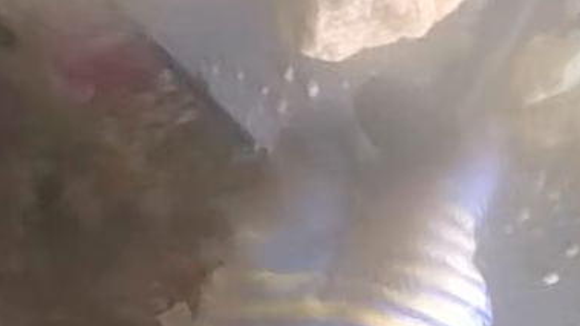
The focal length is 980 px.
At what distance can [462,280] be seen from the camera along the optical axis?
0.760 ft

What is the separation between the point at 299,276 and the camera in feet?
0.75

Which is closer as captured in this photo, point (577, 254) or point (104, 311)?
point (577, 254)

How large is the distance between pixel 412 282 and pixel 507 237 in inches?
4.82

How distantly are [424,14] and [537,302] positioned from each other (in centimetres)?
10.6

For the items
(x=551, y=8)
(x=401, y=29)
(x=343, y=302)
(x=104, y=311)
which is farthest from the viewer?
(x=104, y=311)

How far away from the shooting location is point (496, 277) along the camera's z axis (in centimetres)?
33.4

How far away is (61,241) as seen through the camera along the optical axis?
598 mm

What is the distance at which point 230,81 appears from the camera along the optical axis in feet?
1.15

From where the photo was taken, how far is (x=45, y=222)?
0.60 meters

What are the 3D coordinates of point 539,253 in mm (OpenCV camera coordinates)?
(86, 31, 336)

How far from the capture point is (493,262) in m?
0.34

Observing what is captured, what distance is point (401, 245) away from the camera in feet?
0.75

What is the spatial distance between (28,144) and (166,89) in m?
0.10

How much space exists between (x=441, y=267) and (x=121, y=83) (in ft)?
1.46

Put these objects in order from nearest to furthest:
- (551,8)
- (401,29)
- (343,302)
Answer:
(343,302)
(401,29)
(551,8)

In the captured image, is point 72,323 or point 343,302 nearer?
point 343,302

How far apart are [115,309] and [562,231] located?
321 millimetres

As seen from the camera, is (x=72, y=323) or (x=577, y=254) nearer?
(x=577, y=254)

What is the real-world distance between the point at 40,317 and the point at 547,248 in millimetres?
349

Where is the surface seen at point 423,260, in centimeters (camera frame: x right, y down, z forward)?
(3.1, 2.3, 22.4)

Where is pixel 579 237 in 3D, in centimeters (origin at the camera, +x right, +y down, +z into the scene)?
(10.0, 2.6, 33.7)

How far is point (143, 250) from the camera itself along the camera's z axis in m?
0.59
